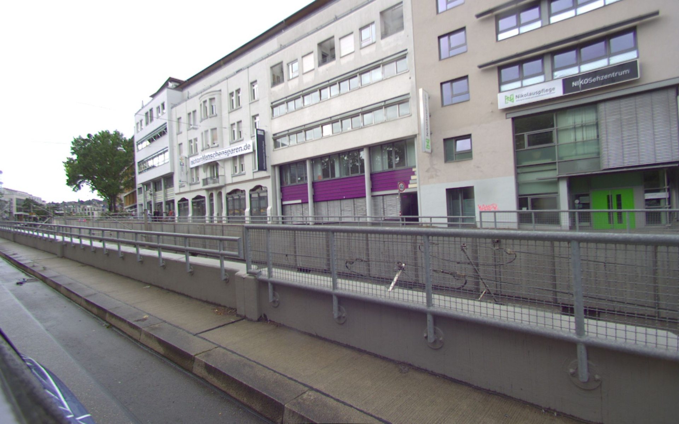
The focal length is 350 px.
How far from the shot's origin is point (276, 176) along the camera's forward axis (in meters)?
34.7

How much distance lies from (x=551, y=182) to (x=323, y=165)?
20.8 metres

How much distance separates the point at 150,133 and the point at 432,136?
1799 inches

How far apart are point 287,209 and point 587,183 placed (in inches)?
945

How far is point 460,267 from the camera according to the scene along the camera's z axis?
1078 centimetres

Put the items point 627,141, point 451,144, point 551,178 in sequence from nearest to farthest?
point 627,141
point 551,178
point 451,144

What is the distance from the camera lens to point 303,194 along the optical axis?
32841 mm

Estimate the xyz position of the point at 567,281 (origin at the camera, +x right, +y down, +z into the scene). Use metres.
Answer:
(5.90, 1.72, 8.91)

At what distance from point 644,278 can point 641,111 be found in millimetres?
13536

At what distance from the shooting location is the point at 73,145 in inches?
2879

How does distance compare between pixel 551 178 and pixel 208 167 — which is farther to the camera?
pixel 208 167

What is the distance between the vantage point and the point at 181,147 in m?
46.7

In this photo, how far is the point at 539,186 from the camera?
20.2 m

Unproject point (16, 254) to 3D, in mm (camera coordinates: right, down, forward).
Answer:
(-11313, 1527, 12563)

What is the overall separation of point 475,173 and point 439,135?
3.52 m

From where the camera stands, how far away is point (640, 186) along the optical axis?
18310 millimetres

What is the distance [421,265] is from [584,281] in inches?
174

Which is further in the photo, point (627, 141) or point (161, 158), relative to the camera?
point (161, 158)

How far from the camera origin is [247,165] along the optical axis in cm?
3709

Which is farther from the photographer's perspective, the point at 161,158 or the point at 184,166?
the point at 161,158

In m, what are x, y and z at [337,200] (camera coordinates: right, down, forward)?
(0.28, -0.82, 30.31)

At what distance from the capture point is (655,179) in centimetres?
1793

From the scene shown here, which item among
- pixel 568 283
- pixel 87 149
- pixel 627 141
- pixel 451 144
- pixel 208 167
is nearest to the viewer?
pixel 568 283
